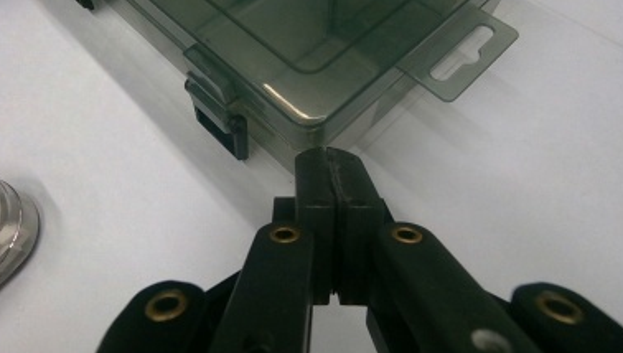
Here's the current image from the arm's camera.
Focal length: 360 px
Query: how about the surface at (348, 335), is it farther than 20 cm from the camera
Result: no
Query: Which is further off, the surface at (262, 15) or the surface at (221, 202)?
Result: the surface at (221, 202)
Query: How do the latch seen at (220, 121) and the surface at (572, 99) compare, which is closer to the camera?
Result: the latch seen at (220, 121)
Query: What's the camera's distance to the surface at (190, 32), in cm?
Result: approximately 10.9 cm
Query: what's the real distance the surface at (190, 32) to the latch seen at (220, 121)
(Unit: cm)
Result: approximately 2.9 cm
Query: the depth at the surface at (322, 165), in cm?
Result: approximately 9.0 cm
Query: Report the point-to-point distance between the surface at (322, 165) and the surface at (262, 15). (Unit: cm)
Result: approximately 5.8 cm
